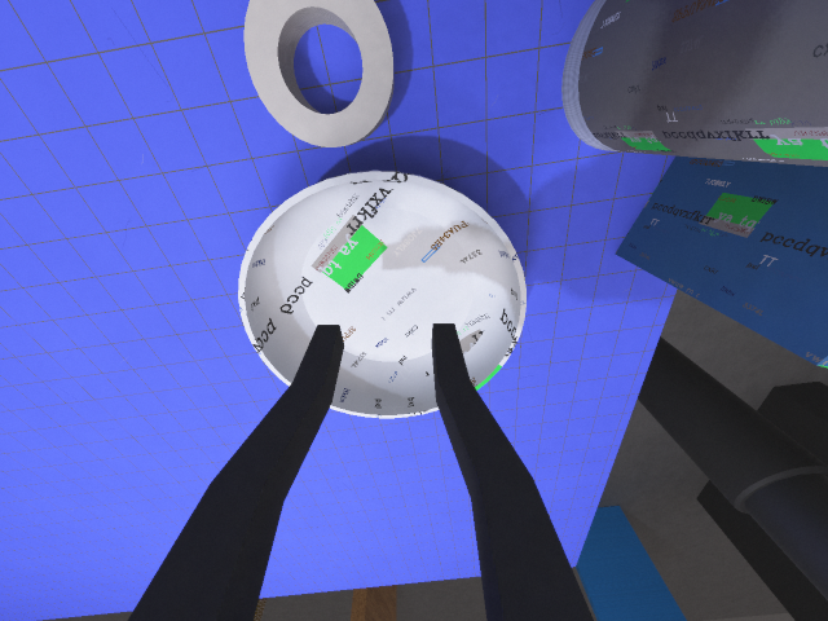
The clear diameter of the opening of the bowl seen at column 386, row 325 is 0.14 m.
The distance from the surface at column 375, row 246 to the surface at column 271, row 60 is 0.08 m.
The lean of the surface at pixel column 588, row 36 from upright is 1 deg.
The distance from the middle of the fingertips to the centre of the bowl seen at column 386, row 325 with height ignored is 0.01 m.
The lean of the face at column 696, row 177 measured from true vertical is 0 deg.
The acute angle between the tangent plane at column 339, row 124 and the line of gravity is 90 deg.
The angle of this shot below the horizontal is 59 deg.
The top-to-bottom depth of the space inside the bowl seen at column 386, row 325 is 0.03 m.
